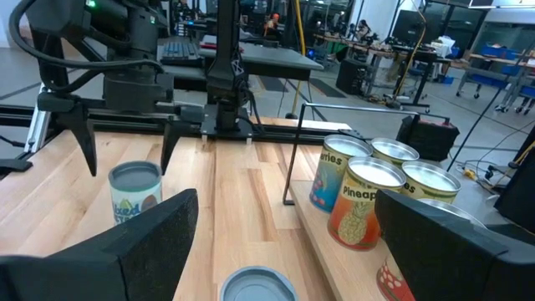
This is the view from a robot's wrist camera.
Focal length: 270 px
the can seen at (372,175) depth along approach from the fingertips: 18.5 cm.
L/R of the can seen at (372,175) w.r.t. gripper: Right.
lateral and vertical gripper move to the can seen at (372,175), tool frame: Right by 11.2 cm, then down by 7.9 cm.
